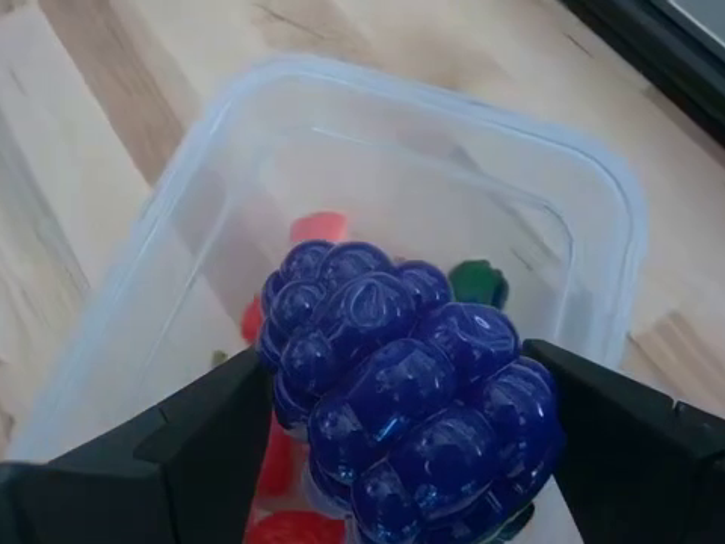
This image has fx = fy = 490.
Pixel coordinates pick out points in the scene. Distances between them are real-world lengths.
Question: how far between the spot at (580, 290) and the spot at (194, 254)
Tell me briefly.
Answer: Around 16.9 centimetres.

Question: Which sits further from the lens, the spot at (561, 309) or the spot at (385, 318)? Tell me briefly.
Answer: The spot at (561, 309), by depth.

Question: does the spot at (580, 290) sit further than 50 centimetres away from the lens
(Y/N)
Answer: N.

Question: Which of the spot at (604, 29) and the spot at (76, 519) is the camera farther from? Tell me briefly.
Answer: The spot at (604, 29) lies farther out.

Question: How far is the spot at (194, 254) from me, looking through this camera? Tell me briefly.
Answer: It's roughly 21.8 centimetres from the lens.

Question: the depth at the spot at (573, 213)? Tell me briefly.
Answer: 22.0 centimetres, roughly.

